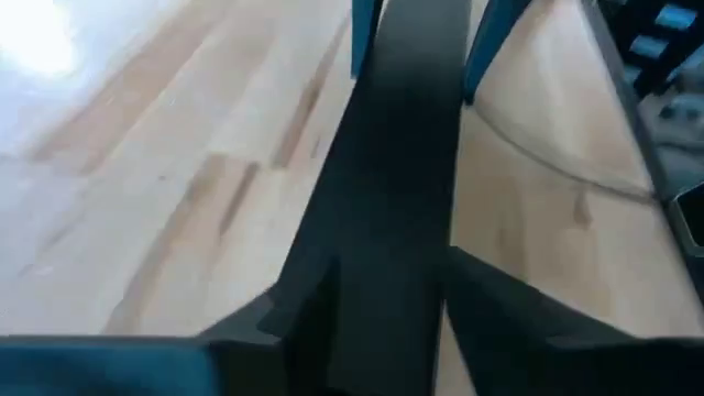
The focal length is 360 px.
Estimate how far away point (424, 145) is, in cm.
12.1
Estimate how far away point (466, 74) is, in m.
0.147
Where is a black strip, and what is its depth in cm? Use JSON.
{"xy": [375, 224], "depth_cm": 10.2}
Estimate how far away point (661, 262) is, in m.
0.204
